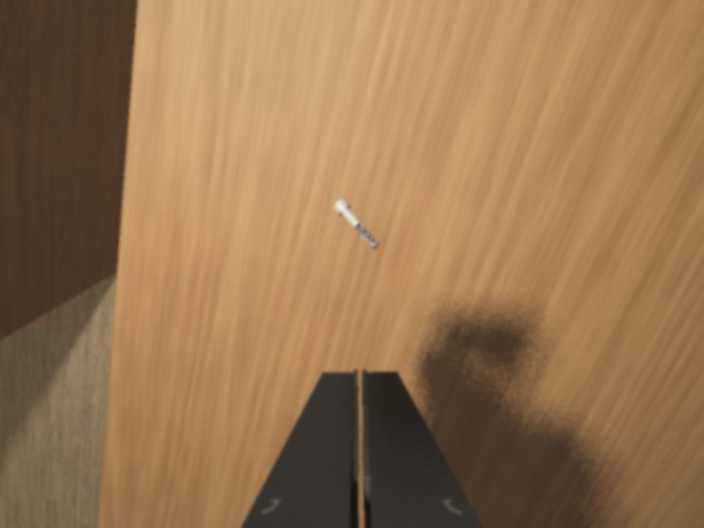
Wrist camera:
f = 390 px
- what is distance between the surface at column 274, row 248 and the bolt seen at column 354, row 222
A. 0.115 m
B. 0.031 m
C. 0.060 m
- C
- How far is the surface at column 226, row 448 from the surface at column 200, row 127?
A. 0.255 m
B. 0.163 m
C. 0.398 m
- A
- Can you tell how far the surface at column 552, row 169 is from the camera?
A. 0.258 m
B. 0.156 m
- A
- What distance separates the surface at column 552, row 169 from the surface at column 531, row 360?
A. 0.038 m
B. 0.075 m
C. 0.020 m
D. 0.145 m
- D
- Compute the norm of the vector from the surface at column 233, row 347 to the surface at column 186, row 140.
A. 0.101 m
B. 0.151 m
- B
